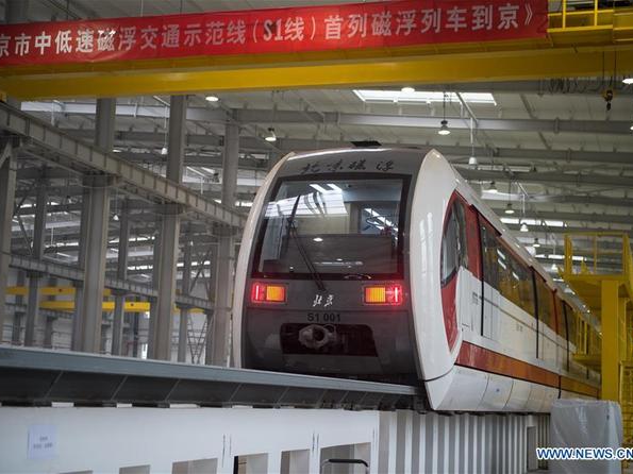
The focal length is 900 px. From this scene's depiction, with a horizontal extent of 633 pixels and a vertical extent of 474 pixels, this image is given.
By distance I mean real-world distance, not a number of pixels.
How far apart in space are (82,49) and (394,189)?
688cm

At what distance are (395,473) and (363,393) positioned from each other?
96 centimetres

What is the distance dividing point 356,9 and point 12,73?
19.1 feet

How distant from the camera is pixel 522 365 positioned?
42.8 feet

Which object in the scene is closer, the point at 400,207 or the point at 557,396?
the point at 400,207

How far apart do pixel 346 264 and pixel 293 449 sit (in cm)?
313

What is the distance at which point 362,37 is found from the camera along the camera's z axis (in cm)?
1257

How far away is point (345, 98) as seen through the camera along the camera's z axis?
2488 cm

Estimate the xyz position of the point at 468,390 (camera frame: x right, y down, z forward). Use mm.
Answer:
(1653, 1671, 9821)

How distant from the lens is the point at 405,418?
8.68 metres

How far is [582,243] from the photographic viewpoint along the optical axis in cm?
4016

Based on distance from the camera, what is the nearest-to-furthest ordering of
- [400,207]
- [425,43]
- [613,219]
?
1. [400,207]
2. [425,43]
3. [613,219]

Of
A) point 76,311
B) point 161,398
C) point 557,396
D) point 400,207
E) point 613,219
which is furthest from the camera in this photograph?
point 613,219

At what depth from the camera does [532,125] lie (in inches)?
956

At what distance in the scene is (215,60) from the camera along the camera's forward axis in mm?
13398

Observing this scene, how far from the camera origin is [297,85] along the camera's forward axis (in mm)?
14241

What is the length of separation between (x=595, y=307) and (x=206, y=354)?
39.5 ft

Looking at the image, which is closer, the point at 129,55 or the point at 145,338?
the point at 129,55

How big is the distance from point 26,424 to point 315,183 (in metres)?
6.14

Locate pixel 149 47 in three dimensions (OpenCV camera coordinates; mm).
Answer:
(-2505, -2848, 13526)

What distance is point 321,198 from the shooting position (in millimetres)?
9485

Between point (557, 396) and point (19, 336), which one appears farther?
point (19, 336)

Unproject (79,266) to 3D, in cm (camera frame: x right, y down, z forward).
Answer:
(-661, 82, 2514)
